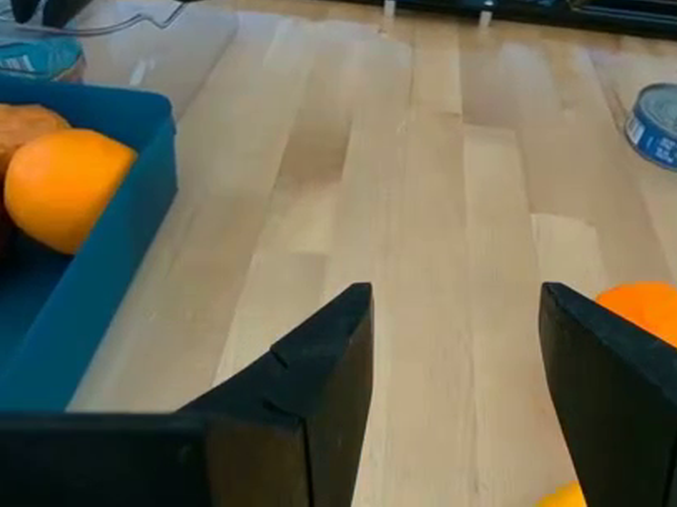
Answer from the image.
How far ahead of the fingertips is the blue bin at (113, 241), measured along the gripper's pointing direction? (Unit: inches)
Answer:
Roughly 6.7 inches.
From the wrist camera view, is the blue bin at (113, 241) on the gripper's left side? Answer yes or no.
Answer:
Yes.
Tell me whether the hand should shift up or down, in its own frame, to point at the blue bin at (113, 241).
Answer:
Down.
